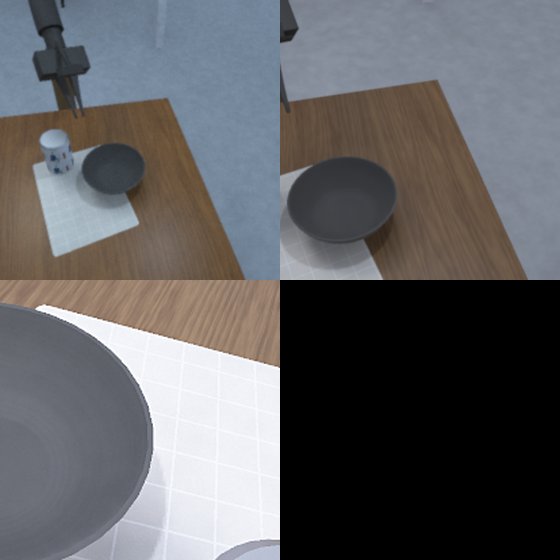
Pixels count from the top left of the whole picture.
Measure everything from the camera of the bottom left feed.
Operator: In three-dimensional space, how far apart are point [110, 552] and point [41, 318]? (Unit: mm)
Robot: 142 millimetres
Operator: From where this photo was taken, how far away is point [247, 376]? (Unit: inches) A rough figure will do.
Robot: 15 inches
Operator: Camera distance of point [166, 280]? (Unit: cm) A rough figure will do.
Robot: 44 centimetres
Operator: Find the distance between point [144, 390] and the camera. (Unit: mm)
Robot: 348 millimetres
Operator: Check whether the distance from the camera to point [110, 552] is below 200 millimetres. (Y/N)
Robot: N
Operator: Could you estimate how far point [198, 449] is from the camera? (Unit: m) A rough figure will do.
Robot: 0.33 metres
